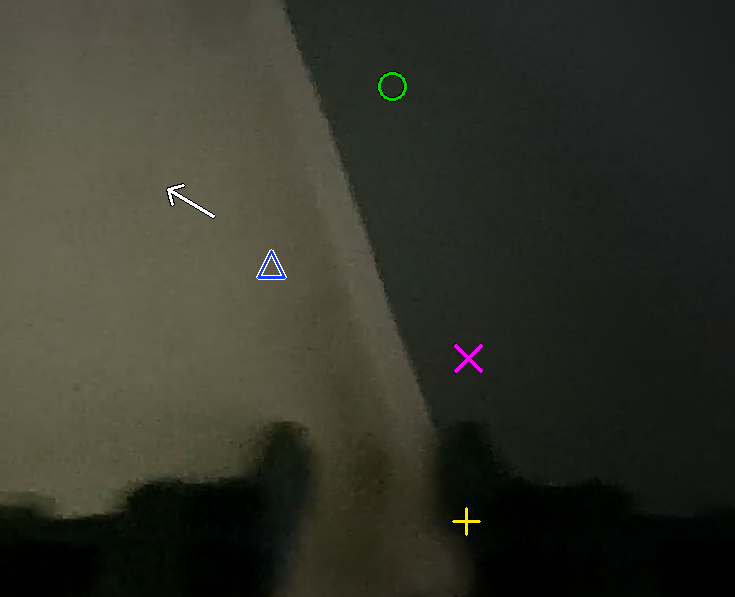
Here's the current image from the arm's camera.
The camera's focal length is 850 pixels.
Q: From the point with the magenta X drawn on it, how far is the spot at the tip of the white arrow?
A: 3.3 inches
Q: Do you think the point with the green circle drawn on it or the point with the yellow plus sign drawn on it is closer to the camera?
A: the point with the yellow plus sign drawn on it
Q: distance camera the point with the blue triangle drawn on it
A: 7.7 inches
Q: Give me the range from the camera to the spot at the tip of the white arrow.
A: 8.1 inches
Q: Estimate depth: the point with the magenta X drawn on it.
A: 7.3 inches
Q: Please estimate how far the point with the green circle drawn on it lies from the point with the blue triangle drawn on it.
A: 2.5 inches
